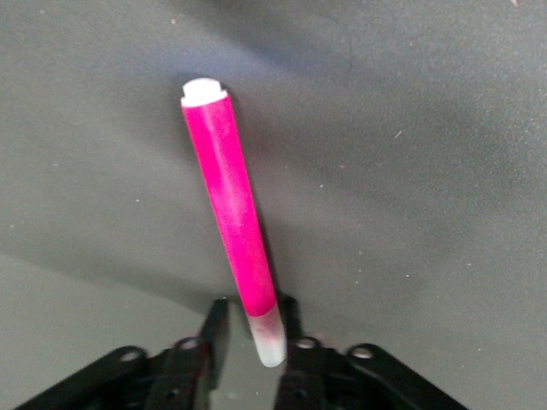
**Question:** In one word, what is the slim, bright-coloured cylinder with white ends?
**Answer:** Marker

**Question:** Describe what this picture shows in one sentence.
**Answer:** A bright pink marker with white ends lies on a speckled grey surface, with black gripper fingers reaching in from the bottom edge.

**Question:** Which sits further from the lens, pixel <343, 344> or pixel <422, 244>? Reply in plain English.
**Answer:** Pixel <343, 344> sits farther back.

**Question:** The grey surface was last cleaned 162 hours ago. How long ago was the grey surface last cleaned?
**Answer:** 162 hours ago

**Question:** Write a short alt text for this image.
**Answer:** Black gripper fingers beside a pink marker on a grey surface.

